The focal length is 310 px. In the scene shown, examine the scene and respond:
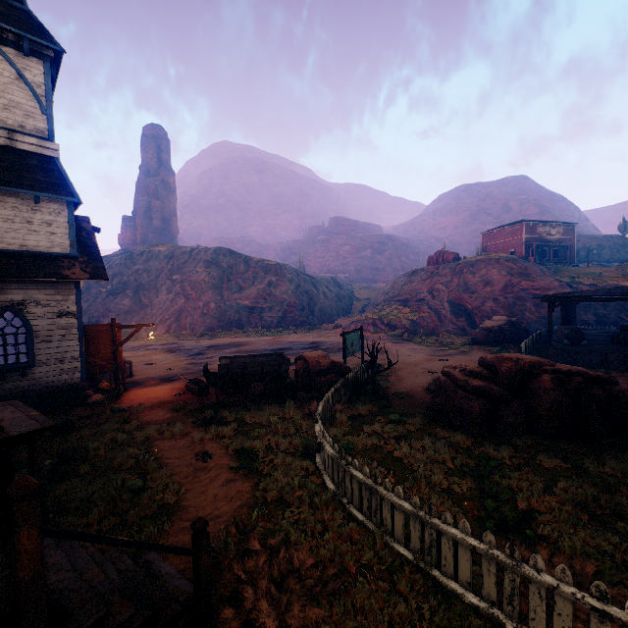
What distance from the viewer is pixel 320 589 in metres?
4.20

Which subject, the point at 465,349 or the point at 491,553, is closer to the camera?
the point at 491,553

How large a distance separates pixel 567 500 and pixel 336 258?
233ft

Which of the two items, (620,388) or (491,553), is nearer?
(491,553)

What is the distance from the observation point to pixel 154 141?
223 feet

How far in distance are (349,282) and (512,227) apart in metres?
30.2

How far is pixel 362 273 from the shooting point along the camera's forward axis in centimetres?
7012

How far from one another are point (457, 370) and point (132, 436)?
33.5 feet

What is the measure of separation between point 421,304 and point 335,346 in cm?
1436

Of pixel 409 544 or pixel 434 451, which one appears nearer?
pixel 409 544

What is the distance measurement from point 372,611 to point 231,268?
47.5 metres

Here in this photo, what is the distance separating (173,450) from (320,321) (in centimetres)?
3476

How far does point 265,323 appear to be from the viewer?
1582 inches

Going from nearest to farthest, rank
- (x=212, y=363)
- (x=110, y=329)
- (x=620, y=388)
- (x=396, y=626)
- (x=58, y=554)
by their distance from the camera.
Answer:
(x=58, y=554) → (x=396, y=626) → (x=620, y=388) → (x=110, y=329) → (x=212, y=363)

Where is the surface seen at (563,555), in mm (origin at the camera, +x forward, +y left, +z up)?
(4398, -3498, -3388)

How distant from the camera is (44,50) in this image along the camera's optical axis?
11.6 metres

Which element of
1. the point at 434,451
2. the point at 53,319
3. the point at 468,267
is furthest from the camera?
the point at 468,267

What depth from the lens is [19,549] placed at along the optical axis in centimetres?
223

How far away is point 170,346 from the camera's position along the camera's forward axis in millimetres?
28281

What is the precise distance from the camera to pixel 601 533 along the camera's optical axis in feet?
16.6

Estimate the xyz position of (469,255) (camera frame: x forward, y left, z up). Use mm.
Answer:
(75188, -37241, 13980)

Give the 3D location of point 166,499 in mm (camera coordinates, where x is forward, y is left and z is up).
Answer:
(6082, 2860, -3602)

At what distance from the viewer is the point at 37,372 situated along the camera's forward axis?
11.3m
